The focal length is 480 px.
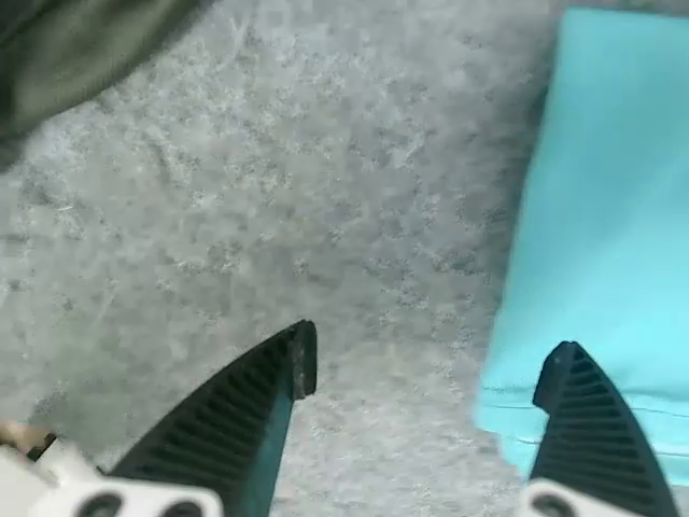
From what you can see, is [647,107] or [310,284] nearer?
[647,107]

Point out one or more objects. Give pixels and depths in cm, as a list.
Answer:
- grey carpet [323, 193]: 17.9 cm
- turquoise shirt [604, 214]: 15.6 cm

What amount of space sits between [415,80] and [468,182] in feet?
0.132

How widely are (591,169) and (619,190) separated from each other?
0.035 ft

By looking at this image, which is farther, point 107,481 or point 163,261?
point 163,261

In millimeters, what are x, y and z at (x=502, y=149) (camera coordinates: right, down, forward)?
(51, -38, 168)

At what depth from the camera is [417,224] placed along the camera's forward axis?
0.597 ft

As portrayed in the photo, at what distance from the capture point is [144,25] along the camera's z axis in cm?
15.7

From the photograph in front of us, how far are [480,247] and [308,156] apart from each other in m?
0.073

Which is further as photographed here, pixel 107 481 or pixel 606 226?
pixel 606 226

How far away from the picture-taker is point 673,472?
18.2 cm

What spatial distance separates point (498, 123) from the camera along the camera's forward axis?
165 millimetres

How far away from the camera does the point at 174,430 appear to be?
8.8 cm

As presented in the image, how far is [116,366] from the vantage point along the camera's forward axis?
0.727 feet

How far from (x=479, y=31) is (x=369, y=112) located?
0.042 m

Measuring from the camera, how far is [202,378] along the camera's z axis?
0.222m

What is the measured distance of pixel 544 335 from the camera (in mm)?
173

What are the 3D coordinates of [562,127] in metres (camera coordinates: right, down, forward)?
(0.064, -0.041, 0.151)
